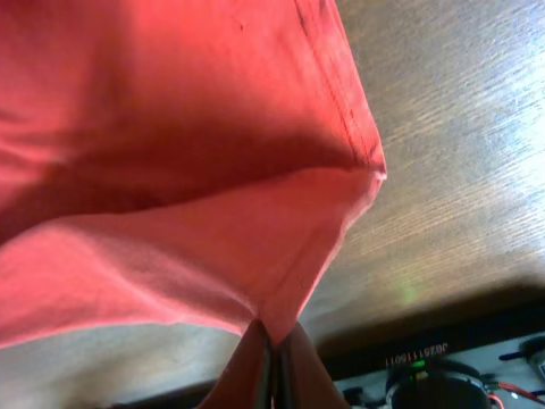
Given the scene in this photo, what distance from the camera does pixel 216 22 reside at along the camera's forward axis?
0.18m

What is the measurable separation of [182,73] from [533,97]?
0.18m

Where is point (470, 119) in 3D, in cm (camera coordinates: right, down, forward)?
(10.1, -4.3, 18.6)

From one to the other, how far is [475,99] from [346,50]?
6.8 centimetres

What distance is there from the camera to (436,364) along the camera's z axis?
24.0 cm

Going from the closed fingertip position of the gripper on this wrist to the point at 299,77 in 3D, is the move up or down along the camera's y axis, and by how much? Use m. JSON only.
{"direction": "up", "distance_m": 0.100}

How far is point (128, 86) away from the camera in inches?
8.22

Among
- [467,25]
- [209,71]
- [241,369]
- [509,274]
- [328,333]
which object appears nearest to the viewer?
[241,369]

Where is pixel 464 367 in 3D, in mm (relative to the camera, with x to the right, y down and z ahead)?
(122, 103, 231)

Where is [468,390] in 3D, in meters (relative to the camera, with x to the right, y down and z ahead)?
(0.119, 0.113, 0.223)

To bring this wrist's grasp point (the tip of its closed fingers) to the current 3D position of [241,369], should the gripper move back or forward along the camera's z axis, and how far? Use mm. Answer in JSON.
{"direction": "back", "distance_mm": 29}

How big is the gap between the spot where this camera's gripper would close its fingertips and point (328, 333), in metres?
0.21

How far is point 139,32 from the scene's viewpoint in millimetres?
189

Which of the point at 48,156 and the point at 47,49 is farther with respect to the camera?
the point at 48,156

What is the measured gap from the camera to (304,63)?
18.5 centimetres

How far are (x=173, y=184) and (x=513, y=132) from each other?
0.19 m

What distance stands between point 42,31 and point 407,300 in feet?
0.91

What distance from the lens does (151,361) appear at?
13.89 inches

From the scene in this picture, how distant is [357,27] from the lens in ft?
0.57

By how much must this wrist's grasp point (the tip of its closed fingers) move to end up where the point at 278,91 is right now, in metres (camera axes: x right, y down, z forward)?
(0.003, -0.094, 0.099)

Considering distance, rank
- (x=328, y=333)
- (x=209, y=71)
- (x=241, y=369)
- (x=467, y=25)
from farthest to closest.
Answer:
(x=328, y=333)
(x=209, y=71)
(x=467, y=25)
(x=241, y=369)

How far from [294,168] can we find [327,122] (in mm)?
33

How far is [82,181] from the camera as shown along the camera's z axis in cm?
25.1

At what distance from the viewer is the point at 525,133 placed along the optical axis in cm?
18.4

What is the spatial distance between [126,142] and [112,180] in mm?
31

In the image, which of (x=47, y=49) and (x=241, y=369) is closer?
(x=241, y=369)

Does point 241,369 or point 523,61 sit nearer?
point 241,369
